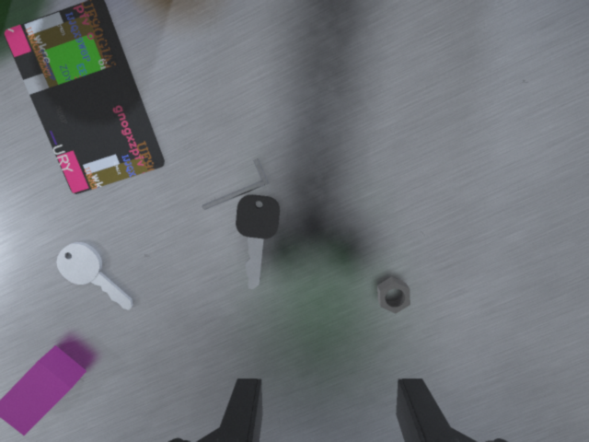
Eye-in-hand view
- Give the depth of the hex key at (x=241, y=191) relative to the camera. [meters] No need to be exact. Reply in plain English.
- The distance between the lens and the hex key at (x=241, y=191) is 0.22 m.
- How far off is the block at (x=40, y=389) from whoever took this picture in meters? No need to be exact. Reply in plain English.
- In camera coordinates, the block at (x=40, y=389) has a depth of 0.23 m.
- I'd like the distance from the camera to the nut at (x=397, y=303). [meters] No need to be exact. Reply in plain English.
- The camera sees the nut at (x=397, y=303) at a depth of 0.23 m.
